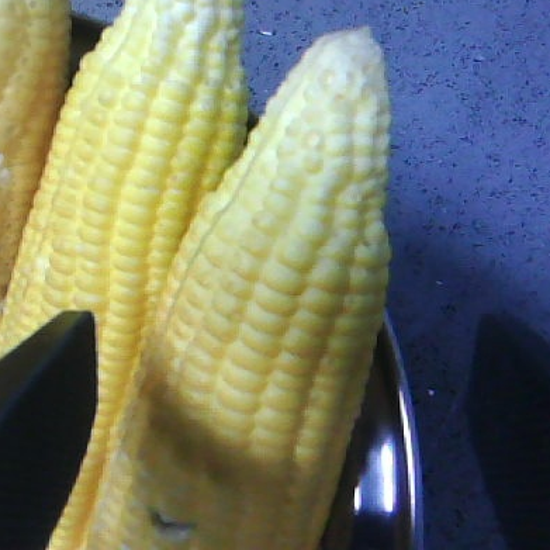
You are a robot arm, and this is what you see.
In camera coordinates, the brighter cob near (256, 353) has a depth of 4.8 inches.
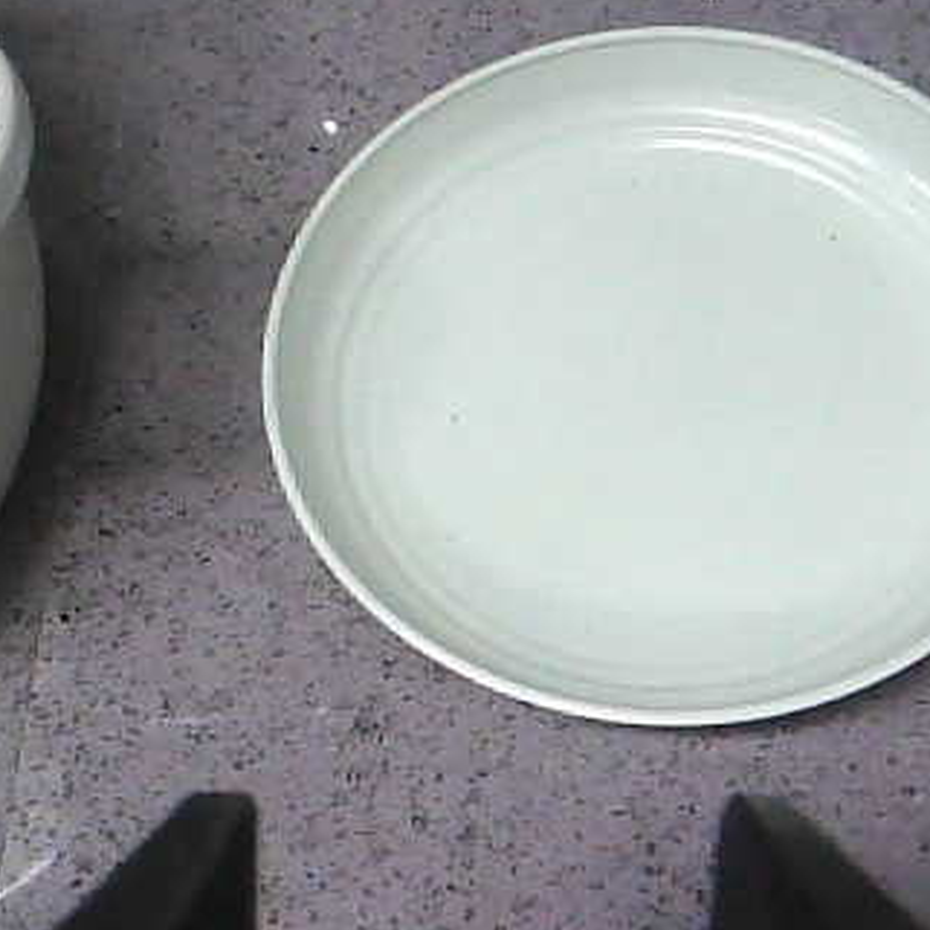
In camera coordinates, the white plate has a depth of 14.6 inches.
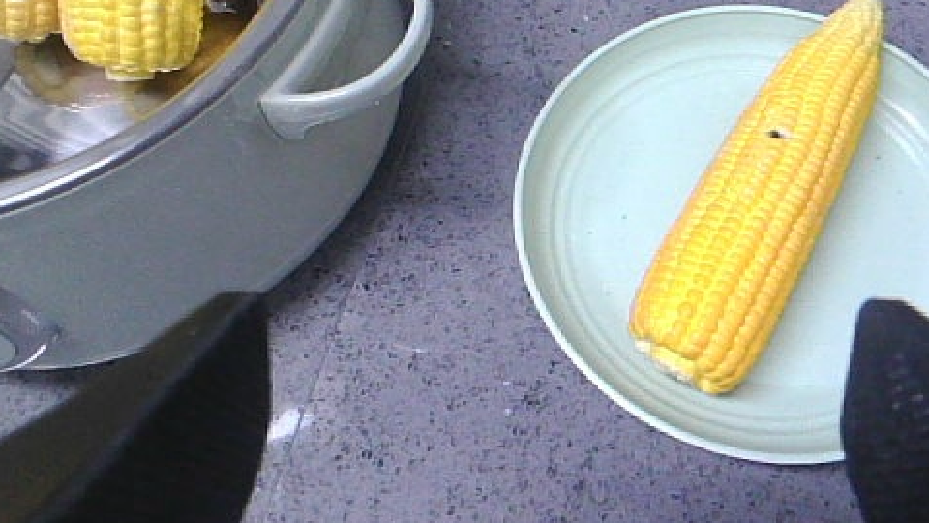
In camera coordinates, the white plate has a depth of 15.5 inches.
